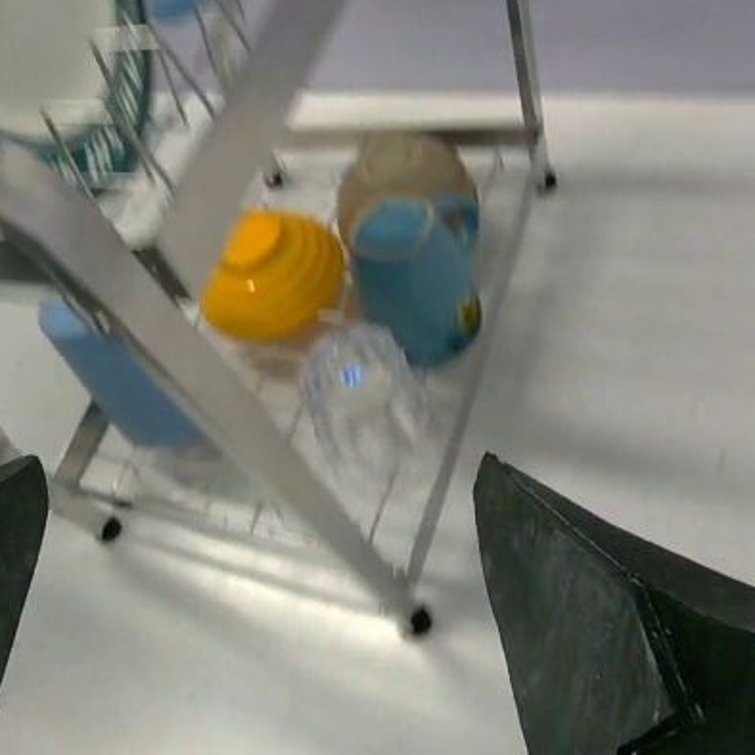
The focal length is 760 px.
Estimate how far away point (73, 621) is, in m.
0.579
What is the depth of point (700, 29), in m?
0.584
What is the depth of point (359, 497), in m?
0.546
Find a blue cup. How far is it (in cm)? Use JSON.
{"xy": [414, 282], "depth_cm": 46.0}
